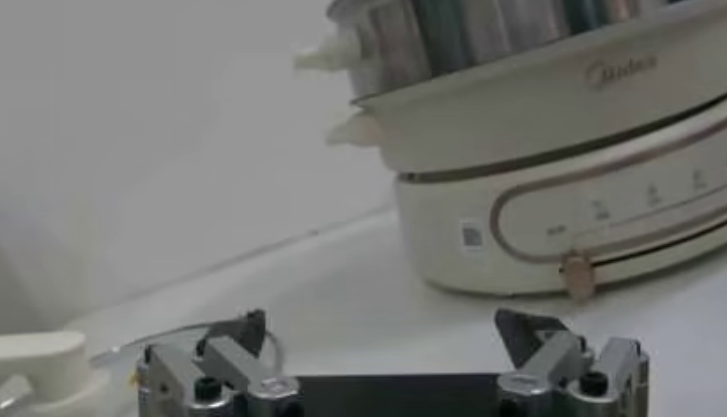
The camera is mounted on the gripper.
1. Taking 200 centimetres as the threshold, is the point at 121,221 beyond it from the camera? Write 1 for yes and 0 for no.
0
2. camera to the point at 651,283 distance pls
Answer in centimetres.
The depth is 35 centimetres.
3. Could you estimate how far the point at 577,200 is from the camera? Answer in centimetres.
That's 33 centimetres.
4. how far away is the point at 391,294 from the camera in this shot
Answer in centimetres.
About 48 centimetres from the camera.
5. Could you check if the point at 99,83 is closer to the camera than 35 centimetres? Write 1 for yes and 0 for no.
0
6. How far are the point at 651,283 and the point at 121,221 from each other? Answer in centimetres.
Around 64 centimetres, point to point.
